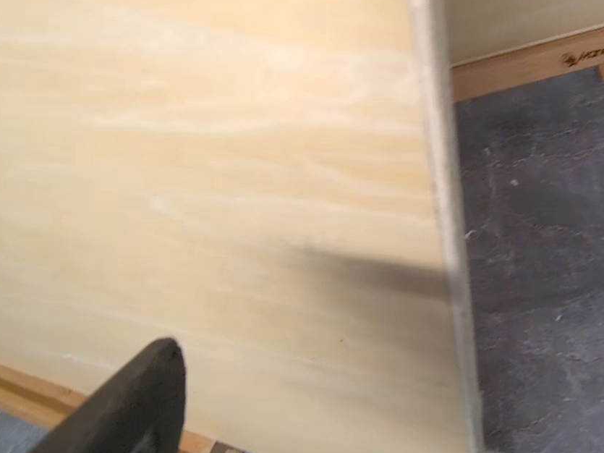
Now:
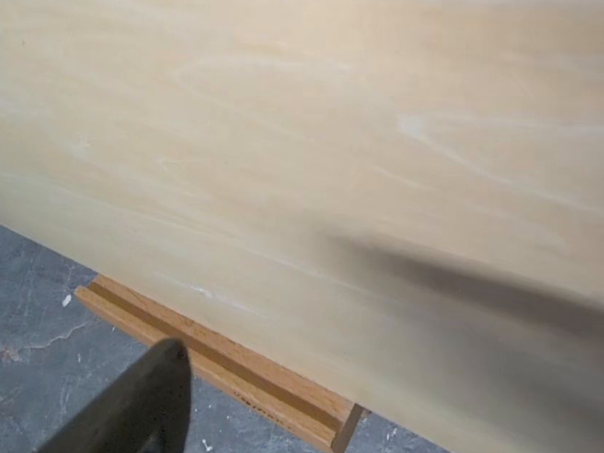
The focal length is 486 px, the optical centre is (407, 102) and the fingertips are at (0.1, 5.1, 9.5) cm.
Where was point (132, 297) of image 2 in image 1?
[13, 377]
